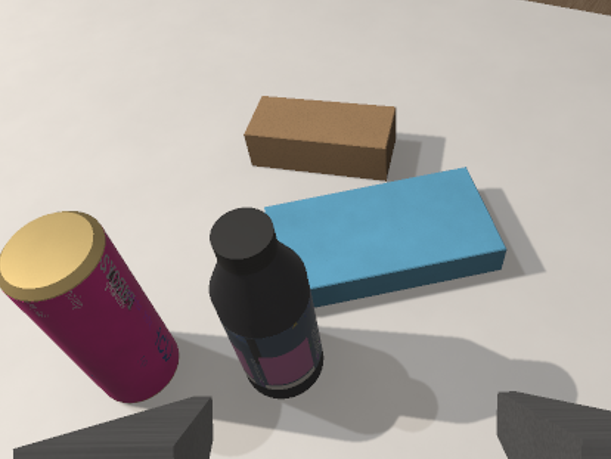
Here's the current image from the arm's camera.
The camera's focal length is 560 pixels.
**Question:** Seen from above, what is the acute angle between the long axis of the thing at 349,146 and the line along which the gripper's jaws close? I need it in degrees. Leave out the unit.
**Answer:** 16

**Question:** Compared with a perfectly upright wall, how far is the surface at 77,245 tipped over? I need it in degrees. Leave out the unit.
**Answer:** 90

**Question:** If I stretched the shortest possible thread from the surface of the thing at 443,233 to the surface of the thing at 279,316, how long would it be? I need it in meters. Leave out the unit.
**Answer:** 0.007

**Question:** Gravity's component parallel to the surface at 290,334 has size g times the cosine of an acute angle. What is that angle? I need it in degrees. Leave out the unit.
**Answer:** 0

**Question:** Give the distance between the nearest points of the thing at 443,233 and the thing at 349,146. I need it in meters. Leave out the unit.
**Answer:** 0.023

